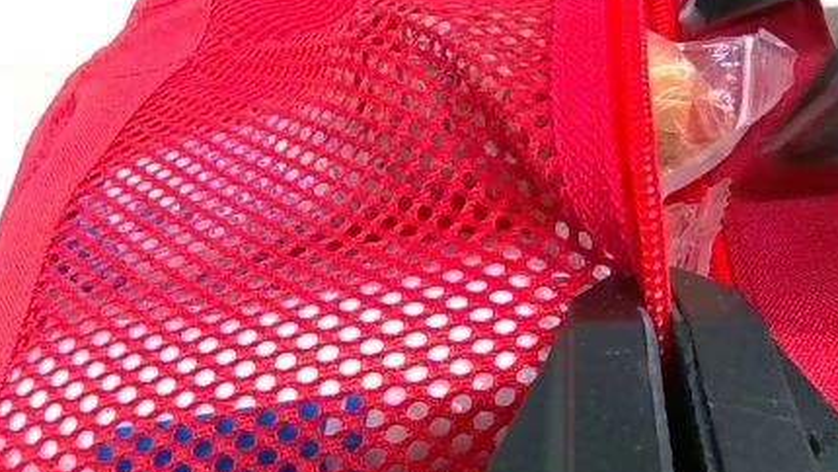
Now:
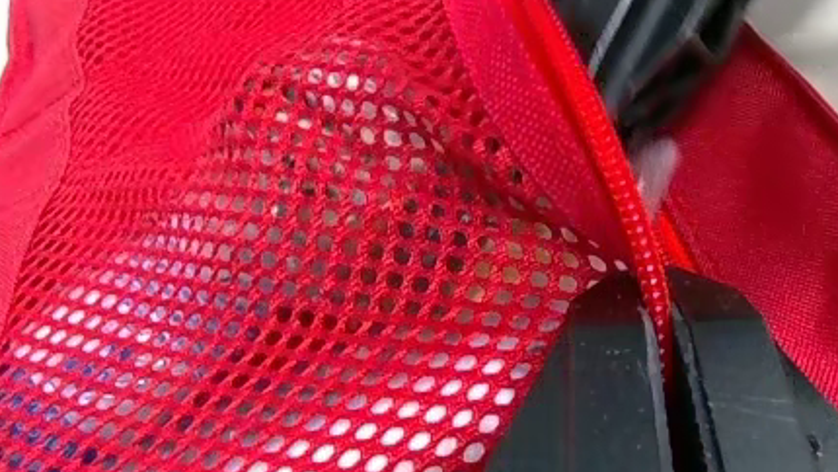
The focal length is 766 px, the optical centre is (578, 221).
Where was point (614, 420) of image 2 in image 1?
on the gripper
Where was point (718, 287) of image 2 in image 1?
on the gripper
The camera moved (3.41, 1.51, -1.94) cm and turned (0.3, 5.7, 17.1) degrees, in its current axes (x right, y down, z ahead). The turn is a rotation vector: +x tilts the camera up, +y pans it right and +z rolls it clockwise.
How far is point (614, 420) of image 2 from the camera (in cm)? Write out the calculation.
In image 1: it moves with the camera, so can't triangulate
Depth ≈ 6.4 cm
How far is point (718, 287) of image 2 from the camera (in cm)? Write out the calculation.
In image 1: it moves with the camera, so can't triangulate
Depth ≈ 8.2 cm
